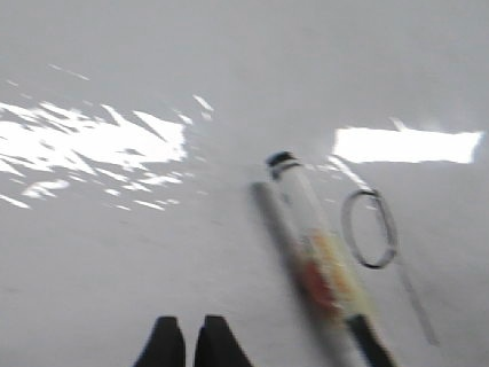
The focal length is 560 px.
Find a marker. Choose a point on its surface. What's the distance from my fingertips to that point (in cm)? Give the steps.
Where the fingertips would meet: at (191, 356), depth ≈ 11.6 cm
Marker: at (333, 284), depth ≈ 25.6 cm
Forward = object depth - fingertip depth = 25.6 - 11.6 = 14.0 cm
Right of the fingertips ≈ 6.4 cm
Down from the fingertips ≈ 0.7 cm
Total distance = √(forward² + right² + down²) = √(14.0² + 6.4² + 0.7²) = 15.4 cm
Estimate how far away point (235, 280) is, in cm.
25.9
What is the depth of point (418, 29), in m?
0.416
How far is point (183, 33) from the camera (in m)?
0.298
